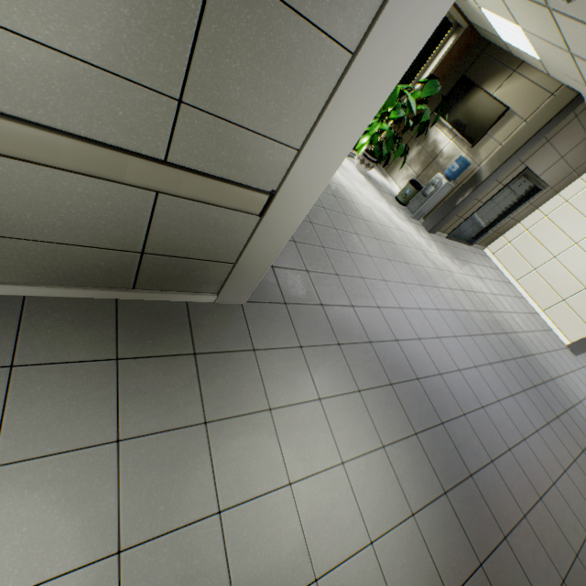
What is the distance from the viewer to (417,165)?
741cm

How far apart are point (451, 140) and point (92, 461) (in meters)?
8.29

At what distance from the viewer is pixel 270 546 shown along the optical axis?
1.72 metres

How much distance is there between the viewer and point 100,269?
1.90 m

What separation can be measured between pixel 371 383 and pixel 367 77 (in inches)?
99.7

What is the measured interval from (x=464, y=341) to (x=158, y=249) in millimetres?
4563

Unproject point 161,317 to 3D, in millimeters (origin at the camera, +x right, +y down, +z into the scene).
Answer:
(-1003, 185, 2236)

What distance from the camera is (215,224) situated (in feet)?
6.22

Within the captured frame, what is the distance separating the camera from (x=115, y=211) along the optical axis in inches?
63.0

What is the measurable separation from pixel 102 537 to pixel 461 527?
2.68 m

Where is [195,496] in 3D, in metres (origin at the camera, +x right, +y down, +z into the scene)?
(-0.56, 1.17, 1.68)

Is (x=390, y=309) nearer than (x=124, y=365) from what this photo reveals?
No

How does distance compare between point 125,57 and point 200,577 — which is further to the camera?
point 200,577

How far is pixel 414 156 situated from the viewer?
751 cm

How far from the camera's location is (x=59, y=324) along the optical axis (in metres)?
1.85

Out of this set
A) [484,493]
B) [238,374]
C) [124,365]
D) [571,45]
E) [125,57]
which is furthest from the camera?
[571,45]

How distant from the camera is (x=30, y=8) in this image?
94 centimetres

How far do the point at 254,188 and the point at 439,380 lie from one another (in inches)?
127

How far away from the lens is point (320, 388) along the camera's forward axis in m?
2.60

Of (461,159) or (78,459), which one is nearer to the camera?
(78,459)

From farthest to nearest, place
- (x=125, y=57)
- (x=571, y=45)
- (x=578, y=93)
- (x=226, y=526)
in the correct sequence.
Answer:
(x=578, y=93), (x=571, y=45), (x=226, y=526), (x=125, y=57)

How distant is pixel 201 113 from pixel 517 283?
9555 mm

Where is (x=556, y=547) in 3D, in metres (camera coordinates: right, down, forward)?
(2.61, 2.52, 2.90)
